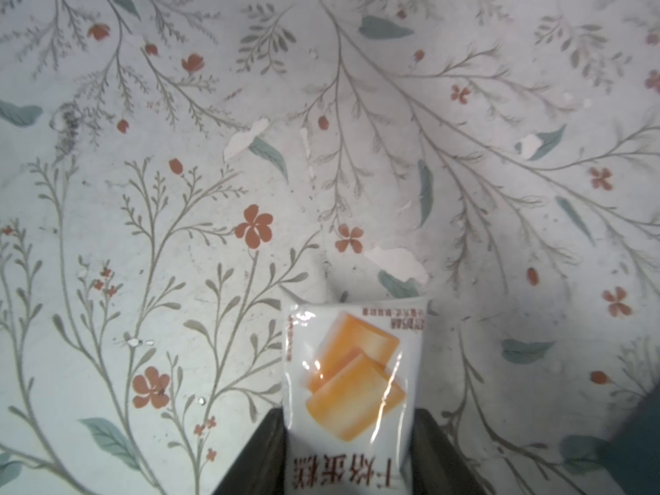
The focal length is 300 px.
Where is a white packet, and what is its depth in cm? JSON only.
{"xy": [352, 353], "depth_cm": 8.7}
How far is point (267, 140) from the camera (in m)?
0.16
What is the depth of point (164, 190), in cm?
14.7
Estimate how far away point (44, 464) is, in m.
0.12
